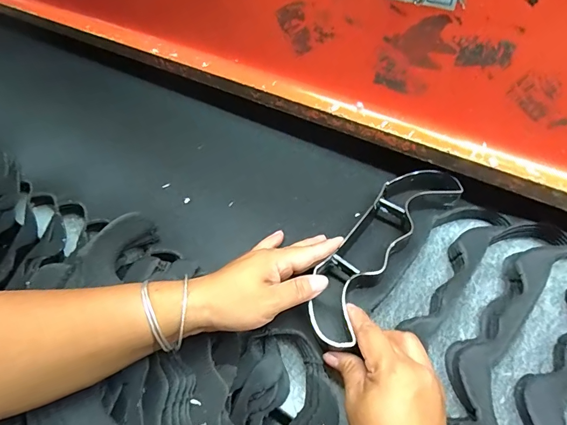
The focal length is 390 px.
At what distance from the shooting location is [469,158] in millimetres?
389

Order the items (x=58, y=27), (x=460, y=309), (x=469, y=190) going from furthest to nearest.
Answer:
(x=58, y=27) > (x=469, y=190) > (x=460, y=309)

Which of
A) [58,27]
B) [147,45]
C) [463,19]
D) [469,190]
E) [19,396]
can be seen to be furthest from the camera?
[58,27]

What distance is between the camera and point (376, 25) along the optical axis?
0.363 m

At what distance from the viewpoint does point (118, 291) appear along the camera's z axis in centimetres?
32.2

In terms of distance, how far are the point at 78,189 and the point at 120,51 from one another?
9.00 inches

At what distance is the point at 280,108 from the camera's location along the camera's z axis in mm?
486

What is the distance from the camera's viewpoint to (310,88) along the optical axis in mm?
462

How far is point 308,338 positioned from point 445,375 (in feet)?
0.431

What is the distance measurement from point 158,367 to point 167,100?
396mm

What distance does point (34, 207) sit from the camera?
19.67 inches

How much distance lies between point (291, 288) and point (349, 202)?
0.152 m

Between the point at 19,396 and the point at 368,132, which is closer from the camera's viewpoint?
the point at 19,396

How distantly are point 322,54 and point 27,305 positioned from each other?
36.8cm

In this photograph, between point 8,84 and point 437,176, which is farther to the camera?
point 8,84

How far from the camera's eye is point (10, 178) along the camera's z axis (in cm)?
51.0

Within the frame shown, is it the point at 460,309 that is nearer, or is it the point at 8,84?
the point at 460,309

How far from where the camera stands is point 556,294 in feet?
1.284

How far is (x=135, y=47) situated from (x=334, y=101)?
33.3 centimetres

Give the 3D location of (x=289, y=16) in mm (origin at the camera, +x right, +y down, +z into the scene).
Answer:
(7, -209, 411)

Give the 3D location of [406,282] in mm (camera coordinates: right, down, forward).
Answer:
(132, 75, 414)

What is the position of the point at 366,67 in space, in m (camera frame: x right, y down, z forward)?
(0.087, -0.152, 0.404)

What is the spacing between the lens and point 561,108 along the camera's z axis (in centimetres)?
32.9
